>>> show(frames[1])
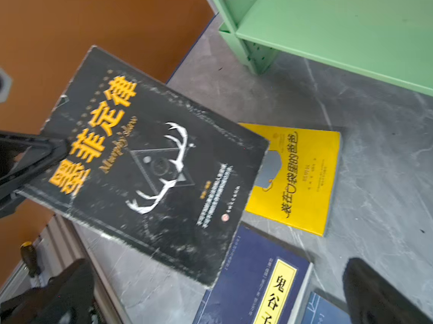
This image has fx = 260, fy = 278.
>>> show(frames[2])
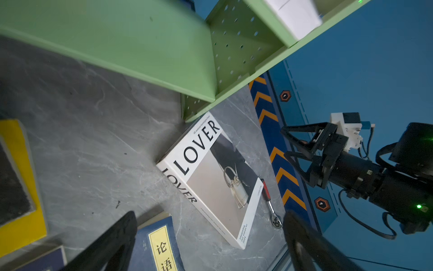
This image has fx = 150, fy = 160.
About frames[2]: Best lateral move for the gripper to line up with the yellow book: left.
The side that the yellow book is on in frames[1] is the right.
